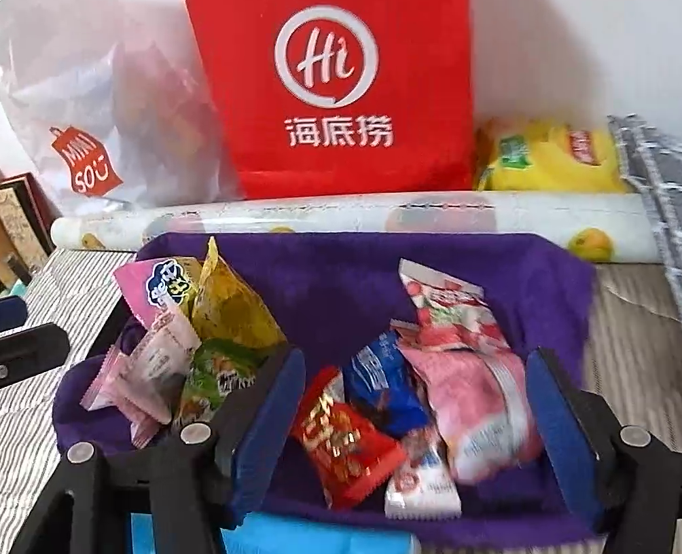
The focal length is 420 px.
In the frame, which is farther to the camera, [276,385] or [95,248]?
[95,248]

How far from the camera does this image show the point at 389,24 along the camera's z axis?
0.254 metres

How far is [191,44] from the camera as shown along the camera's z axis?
1.287ft

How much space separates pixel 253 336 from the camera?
10.10 inches

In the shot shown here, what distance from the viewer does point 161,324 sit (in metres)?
0.258

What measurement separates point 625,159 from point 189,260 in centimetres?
38.9

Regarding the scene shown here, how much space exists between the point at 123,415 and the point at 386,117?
300 millimetres

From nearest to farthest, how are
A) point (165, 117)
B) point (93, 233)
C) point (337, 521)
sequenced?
point (337, 521)
point (165, 117)
point (93, 233)

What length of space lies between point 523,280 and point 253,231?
0.711 ft

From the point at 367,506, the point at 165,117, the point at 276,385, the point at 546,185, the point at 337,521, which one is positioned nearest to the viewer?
the point at 276,385

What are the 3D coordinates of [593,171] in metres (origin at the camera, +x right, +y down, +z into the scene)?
(0.224, -0.094, 0.317)

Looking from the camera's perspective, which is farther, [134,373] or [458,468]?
[134,373]

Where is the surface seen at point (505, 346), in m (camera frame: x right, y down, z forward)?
(0.100, 0.045, 0.243)

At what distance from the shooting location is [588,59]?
1.035 ft

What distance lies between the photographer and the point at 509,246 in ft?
0.925

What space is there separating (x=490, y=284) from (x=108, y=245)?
1.265ft

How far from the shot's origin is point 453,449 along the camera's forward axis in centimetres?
18.1

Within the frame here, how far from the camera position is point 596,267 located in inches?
11.41

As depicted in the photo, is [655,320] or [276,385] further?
[655,320]

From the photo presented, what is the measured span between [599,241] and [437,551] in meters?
0.245

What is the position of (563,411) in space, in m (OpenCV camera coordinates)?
(0.046, 0.030, 0.077)

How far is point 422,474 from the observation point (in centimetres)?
19.7

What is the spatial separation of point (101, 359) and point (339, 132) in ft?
0.867
